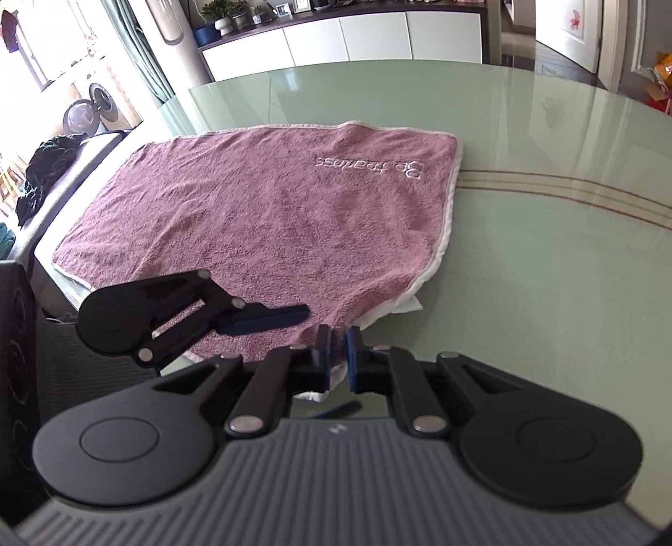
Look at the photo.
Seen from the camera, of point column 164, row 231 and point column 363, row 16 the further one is point column 363, row 16.
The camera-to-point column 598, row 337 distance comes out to 19.1 cm.
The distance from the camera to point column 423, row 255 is 25.8 cm.
